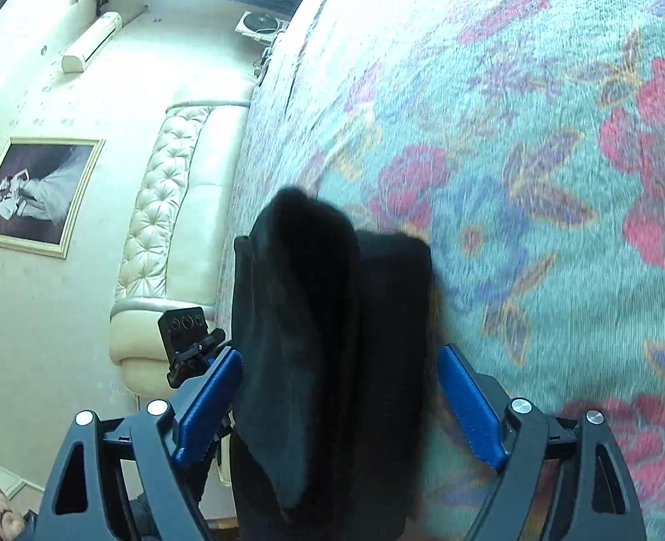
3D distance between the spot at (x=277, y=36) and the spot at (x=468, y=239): 91.2 inches.
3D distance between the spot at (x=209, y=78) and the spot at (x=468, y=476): 83.0 inches.
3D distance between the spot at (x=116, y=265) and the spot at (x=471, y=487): 69.4 inches.
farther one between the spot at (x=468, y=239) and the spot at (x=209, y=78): The spot at (x=209, y=78).
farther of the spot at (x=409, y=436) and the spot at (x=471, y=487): The spot at (x=409, y=436).
